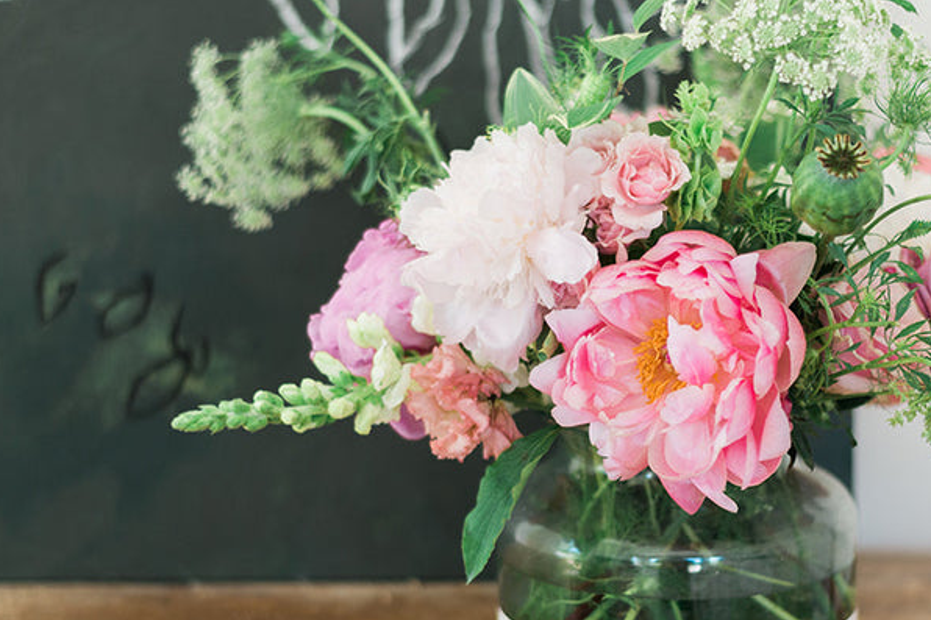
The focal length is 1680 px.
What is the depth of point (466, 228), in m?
0.73
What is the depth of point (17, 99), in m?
1.07
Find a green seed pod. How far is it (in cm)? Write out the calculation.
Pixel: (836, 188)
Endpoints: (817, 231), (858, 138)
Size in the image = √((858 − 817)² + (231 − 138)²) = 102 px
True size ≈ 4.5 cm
Distance from the camera = focal length × true size ÷ size in the image = 1680 × 4.5 ÷ 102 = 74.1 cm
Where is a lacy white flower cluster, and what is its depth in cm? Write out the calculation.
Pixel: (792, 21)
Endpoints: (669, 3), (886, 32)
Size in the image = √((886 − 669)² + (32 − 3)²) = 219 px
True size ≈ 9.7 cm
Distance from the camera = focal length × true size ÷ size in the image = 1680 × 9.7 ÷ 219 = 74.4 cm
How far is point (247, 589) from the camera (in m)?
1.13
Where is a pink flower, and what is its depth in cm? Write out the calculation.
Pixel: (684, 364)
Endpoints: (608, 470), (788, 244)
Size in the image = √((788 − 608)² + (470 − 244)²) = 289 px
True size ≈ 12.6 cm
Distance from the camera = focal length × true size ÷ size in the image = 1680 × 12.6 ÷ 289 = 73.2 cm
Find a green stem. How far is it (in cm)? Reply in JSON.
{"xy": [352, 36], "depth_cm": 84.0}
